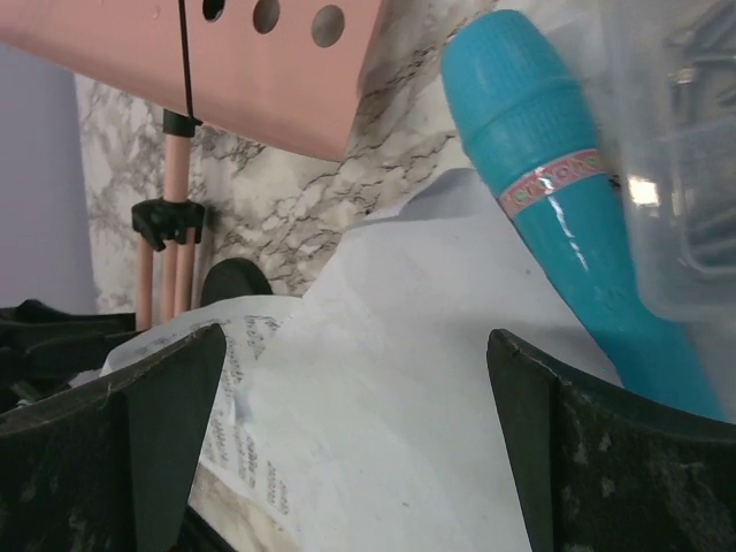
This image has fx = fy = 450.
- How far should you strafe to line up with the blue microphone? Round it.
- right by 0.06 m
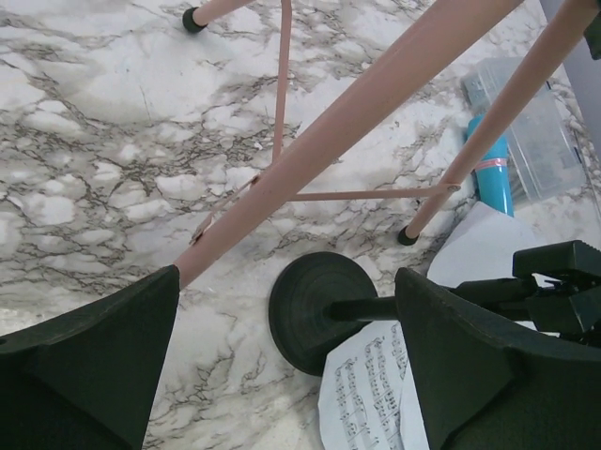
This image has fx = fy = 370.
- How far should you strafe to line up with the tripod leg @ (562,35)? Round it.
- right by 0.10 m
